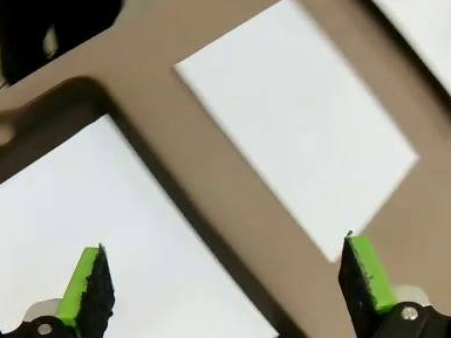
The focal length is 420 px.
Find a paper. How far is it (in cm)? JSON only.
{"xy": [275, 84], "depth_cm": 51.8}
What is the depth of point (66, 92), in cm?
41.6
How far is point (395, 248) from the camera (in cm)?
49.2
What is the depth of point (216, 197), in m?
0.447
